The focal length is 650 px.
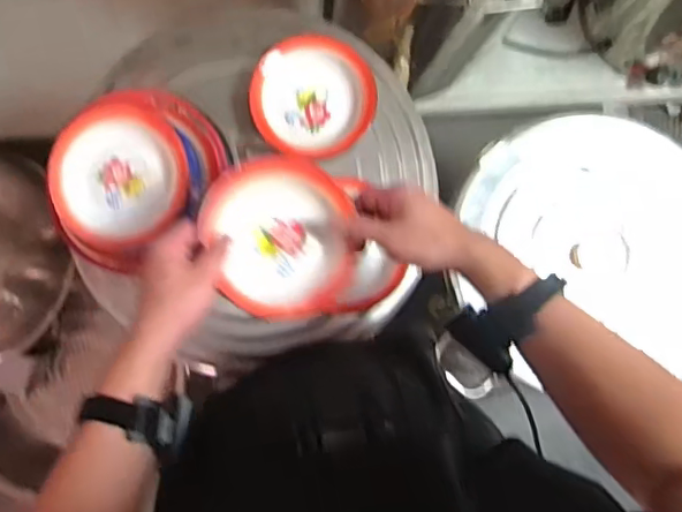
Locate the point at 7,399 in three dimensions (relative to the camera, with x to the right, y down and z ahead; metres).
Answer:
(-0.789, 0.340, 1.486)

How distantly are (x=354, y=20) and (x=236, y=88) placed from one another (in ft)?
1.376

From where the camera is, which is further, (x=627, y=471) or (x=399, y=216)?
(x=399, y=216)

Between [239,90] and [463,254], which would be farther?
[239,90]

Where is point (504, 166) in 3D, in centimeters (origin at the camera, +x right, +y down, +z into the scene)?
(27.2, -15.1, 112.7)

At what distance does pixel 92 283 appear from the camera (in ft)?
2.666

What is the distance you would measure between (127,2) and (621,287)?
1.307 meters

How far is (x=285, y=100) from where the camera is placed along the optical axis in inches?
31.80

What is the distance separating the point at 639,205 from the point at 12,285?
1.254 m

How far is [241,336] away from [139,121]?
11.18 inches

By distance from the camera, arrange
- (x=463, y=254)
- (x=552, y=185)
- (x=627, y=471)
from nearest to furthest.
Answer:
(x=627, y=471), (x=463, y=254), (x=552, y=185)

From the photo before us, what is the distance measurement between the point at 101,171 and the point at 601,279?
830 mm

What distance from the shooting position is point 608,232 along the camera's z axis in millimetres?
1131

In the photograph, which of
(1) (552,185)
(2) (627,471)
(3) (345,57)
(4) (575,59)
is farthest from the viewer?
(4) (575,59)

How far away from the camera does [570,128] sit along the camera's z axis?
43.64 inches

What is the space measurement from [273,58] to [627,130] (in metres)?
0.659

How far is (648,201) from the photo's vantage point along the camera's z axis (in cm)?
113.1

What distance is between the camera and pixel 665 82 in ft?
5.105

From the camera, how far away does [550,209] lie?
111.4cm

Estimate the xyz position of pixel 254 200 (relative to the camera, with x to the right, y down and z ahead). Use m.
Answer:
(-0.086, -0.055, 0.631)

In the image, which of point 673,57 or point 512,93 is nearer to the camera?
point 673,57

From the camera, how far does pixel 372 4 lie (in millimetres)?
1051

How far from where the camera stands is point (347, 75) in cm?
80.9
